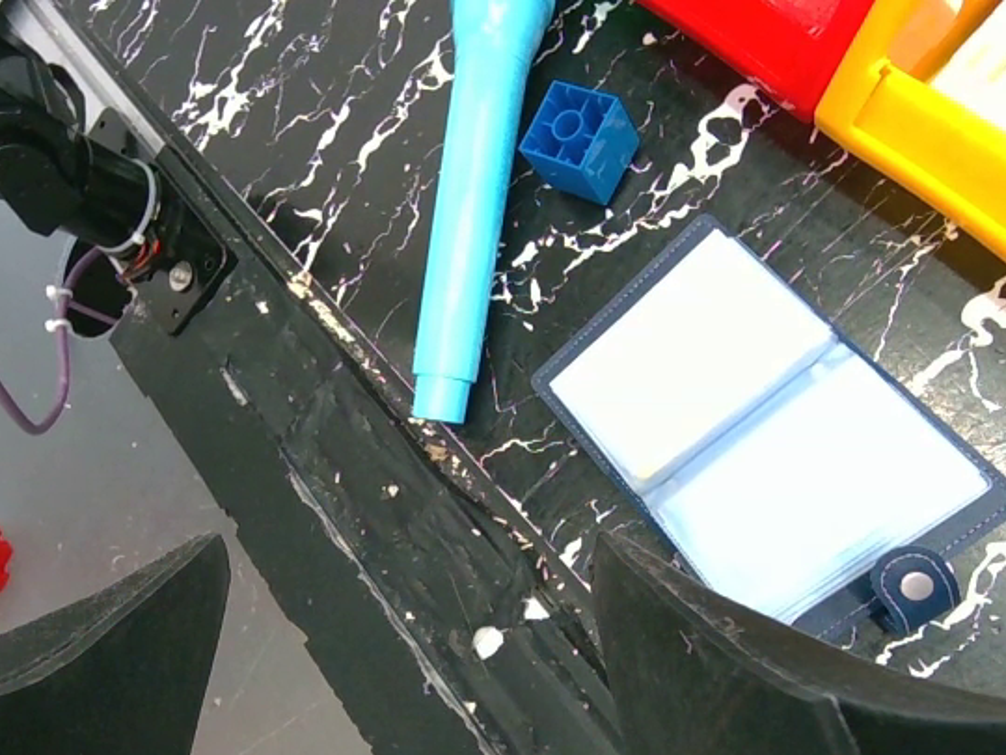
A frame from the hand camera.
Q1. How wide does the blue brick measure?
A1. About 0.048 m.

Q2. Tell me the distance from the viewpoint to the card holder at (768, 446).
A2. About 0.282 m.

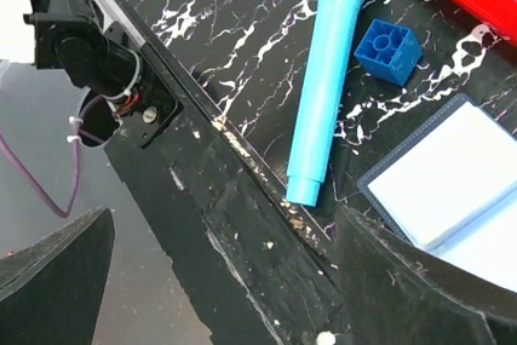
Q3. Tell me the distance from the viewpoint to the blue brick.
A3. About 0.357 m.

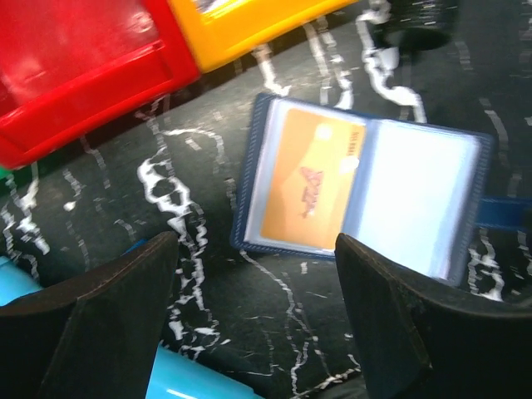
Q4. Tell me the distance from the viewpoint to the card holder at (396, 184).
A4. About 0.215 m.

